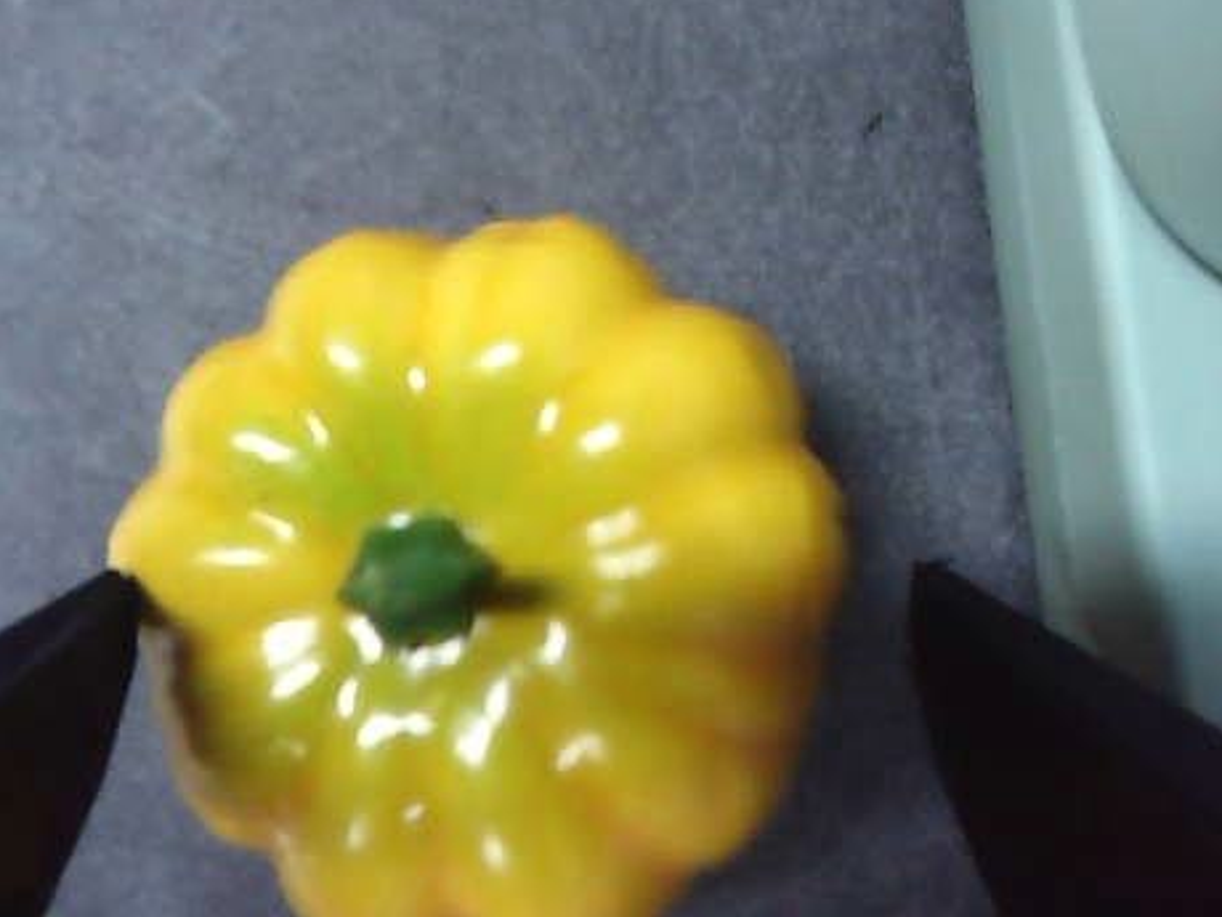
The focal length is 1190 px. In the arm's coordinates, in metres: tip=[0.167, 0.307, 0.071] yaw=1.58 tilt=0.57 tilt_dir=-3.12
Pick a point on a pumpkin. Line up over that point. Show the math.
Pumpkin: pixel (484, 578)
Where the gripper would land: (532, 608)
Offset right in the picture ≈ -0.004 m
Offset up in the picture ≈ 0.003 m
Picture right, in the arm's axes = (cos(yaw), sin(yaw)) = (cos(1.58), sin(1.58)) = (-0.009, 1.000)
Picture up, in the arm's axes = (-sin(yaw), cos(yaw)) = (-1.000, -0.009)
Move = offset right × picture right + offset up × picture up = -0.004 × (-0.009, 1.000) + 0.003 × (-1.000, -0.009) = (-0.003, -0.004) m
Target = tip + move = (0.167, 0.307) + (-0.003, -0.004) = (0.164, 0.303) m
Distance to move = √((-0.003)² + (-0.004)²) = 0.005 m
Lined up to begin with (within 0.02 m)? 0.005 < 0.02, so yes
